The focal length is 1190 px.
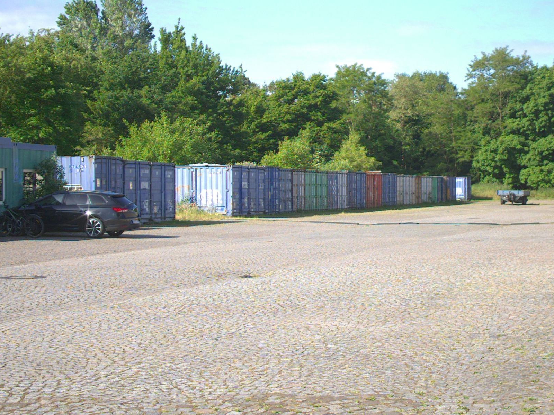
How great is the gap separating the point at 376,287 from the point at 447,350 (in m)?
6.87

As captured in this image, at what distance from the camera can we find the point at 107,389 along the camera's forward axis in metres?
8.99

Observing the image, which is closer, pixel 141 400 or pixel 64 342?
pixel 141 400

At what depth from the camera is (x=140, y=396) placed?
8750 millimetres

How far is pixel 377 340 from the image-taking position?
37.3 feet

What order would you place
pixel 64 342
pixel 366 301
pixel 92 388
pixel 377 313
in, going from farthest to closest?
pixel 366 301 > pixel 377 313 > pixel 64 342 > pixel 92 388

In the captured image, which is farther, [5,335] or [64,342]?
[5,335]

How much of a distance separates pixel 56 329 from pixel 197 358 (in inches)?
118

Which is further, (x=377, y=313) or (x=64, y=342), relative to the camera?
(x=377, y=313)

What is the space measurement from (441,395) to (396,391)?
0.35 m

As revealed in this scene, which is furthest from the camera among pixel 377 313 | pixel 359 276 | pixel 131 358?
pixel 359 276

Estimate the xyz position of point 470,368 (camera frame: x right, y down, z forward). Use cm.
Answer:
(157, 130, 964)

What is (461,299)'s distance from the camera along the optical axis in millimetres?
15134

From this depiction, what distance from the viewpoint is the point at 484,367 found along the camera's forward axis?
972 centimetres

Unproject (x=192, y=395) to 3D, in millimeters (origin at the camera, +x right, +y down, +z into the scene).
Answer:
(-622, 1374, 8718)

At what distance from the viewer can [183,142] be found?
228 ft

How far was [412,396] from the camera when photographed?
8412 mm

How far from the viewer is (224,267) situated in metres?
23.3

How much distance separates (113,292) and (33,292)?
1.19 m

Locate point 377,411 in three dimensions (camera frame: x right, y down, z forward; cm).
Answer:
(68, 136, 793)

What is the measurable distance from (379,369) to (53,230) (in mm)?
27046

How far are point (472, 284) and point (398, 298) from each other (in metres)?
2.42

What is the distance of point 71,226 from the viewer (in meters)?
36.3
